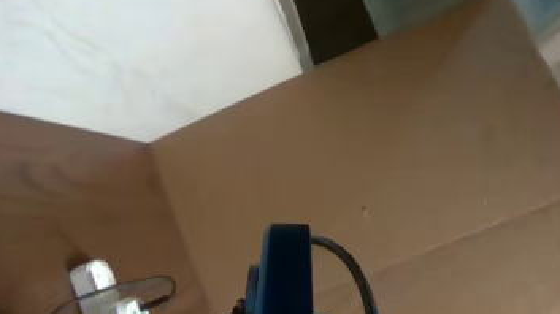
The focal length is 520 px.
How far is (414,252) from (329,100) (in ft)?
1.08

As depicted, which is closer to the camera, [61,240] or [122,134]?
[61,240]

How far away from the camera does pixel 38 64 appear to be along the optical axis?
54.4 centimetres

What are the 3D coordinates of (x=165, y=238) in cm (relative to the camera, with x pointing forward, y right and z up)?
(96.8, -21.5, -15.4)

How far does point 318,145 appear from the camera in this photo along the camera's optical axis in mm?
1000

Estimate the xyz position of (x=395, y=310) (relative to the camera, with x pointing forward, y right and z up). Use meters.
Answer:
(0.952, 0.214, -0.283)

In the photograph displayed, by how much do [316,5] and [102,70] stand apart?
51.6 centimetres

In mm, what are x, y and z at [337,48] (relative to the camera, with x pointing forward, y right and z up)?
(1007, 111, 211)

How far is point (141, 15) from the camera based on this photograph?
1.711 feet

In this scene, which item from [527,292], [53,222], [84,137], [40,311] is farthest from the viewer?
[527,292]

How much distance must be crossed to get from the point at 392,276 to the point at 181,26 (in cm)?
61.6

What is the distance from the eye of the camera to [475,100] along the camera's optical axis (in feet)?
3.10

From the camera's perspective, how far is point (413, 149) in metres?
0.96

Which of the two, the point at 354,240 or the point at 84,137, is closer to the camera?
the point at 84,137

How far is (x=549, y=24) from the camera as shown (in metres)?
2.76

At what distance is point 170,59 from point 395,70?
1.561 ft

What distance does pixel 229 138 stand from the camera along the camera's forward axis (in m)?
1.04

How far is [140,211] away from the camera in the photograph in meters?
0.91

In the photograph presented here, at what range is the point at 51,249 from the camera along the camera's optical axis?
0.61 meters

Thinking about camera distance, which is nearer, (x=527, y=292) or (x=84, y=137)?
(x=84, y=137)

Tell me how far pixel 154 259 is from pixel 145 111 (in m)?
0.25

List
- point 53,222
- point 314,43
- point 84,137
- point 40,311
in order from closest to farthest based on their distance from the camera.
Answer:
point 40,311
point 53,222
point 84,137
point 314,43

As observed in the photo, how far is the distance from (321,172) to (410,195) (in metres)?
0.17
